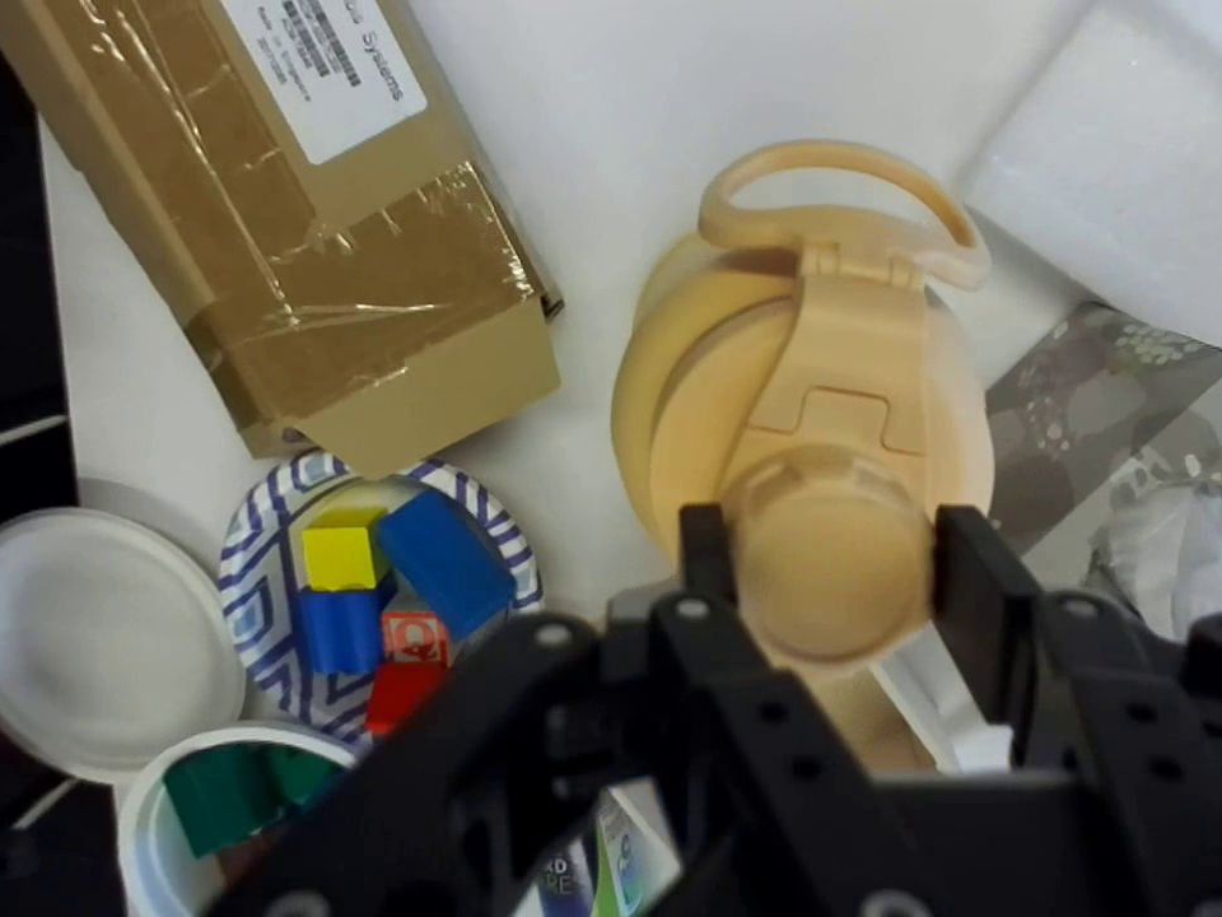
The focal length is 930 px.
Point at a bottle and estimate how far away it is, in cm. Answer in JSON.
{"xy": [649, 420], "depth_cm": 21.5}
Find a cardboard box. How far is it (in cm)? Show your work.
Position in the image: (280, 242)
Opposite edges: (146, 270), (445, 81)
Span in pixels = √((445 − 146)² + (270 − 81)²) = 354 px
Real span ≈ 13.7 cm
Distance from the camera = focal length × real span / span in pixels = 930 × 13.7 / 354 = 36.0 cm
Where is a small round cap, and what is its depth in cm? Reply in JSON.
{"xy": [834, 554], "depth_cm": 16.9}
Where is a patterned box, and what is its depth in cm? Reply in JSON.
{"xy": [1184, 440], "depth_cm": 27.3}
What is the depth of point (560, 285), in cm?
40.0
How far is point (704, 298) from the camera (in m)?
0.211
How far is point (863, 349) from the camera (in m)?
0.182
